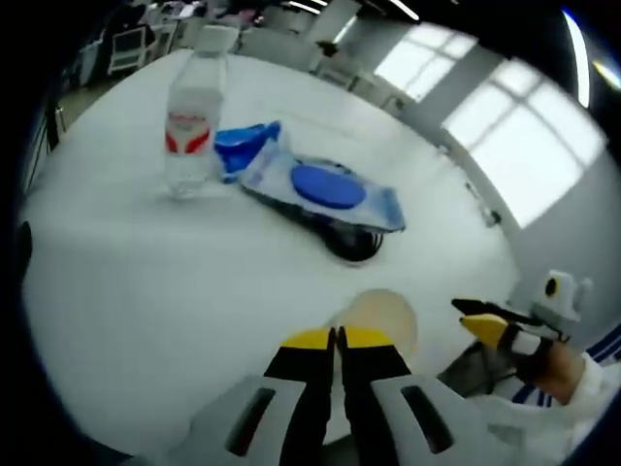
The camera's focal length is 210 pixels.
the spot at 467,152 distance from viewpoint ... 198 centimeters
depth reading for the spot at 205,310 ... 15 centimeters
the spot at 380,75 camera distance ... 309 centimeters
the spot at 333,183 range from camera ... 28 centimeters
sensor-to-spot at 364,152 distance ... 48 centimeters
camera-to-spot at 461,307 distance ... 20 centimeters
